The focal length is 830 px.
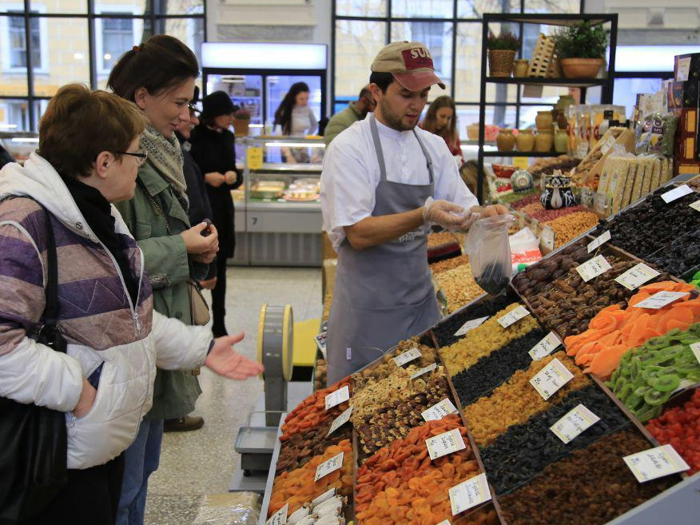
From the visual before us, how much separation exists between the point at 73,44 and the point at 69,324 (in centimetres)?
1356

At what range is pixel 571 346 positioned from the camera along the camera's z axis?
7.09ft

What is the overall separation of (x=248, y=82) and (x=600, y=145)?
32.3ft

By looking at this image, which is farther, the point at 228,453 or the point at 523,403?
the point at 228,453

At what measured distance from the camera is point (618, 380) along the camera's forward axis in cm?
192

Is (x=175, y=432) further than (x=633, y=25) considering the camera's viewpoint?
No

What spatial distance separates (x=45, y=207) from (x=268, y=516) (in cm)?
112

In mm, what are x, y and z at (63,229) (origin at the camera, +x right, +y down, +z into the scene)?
(-582, -66, 1670)

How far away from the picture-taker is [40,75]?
14128 mm

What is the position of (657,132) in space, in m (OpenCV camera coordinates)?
(1.23, -0.52, 3.33)

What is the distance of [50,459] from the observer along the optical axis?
5.26 ft

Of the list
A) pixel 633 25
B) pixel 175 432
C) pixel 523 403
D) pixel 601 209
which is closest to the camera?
pixel 523 403

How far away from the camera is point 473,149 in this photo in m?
10.5

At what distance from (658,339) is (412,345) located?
1.08m

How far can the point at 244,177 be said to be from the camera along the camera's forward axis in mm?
8384

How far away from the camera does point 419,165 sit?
3.05m

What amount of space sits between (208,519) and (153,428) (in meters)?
0.52

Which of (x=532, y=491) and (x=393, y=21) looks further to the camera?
(x=393, y=21)

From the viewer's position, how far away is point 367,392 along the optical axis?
8.64 ft

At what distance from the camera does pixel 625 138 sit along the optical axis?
12.4 ft

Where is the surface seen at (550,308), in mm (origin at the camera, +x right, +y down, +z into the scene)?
(611, 140, 2527)

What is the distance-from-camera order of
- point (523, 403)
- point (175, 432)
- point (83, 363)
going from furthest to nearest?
1. point (175, 432)
2. point (523, 403)
3. point (83, 363)

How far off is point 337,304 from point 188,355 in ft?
3.75
